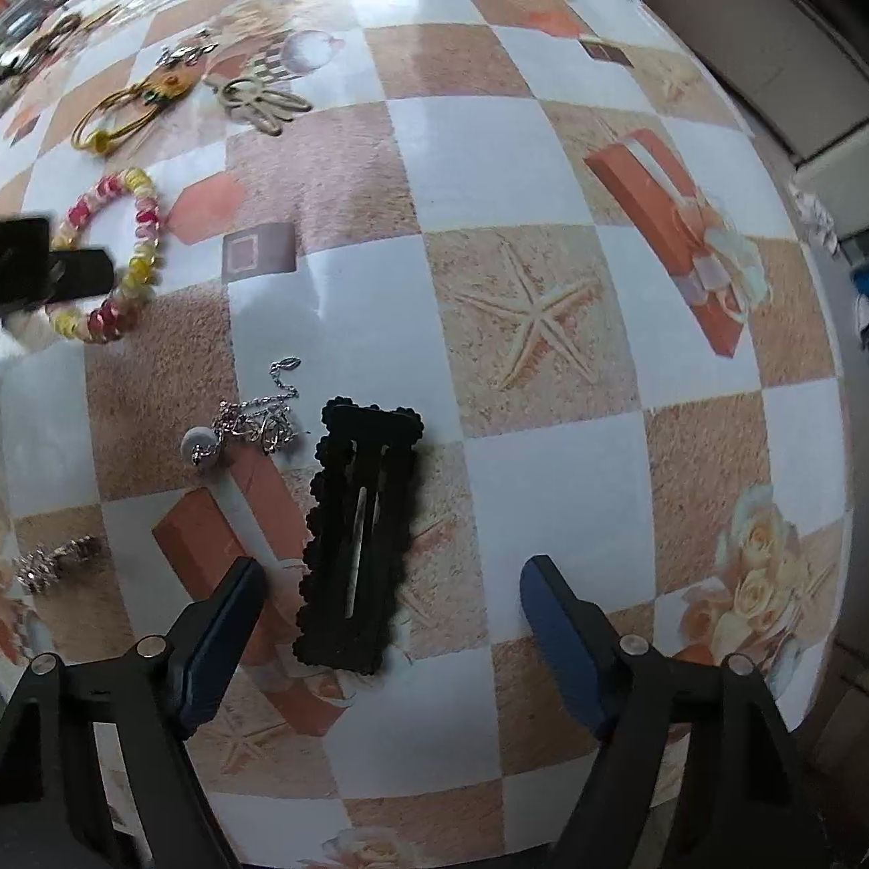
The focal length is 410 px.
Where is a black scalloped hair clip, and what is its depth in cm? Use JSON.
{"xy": [362, 490], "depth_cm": 10.7}
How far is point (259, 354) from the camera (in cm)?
11.0
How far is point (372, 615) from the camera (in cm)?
10.6
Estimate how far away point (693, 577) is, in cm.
10.8
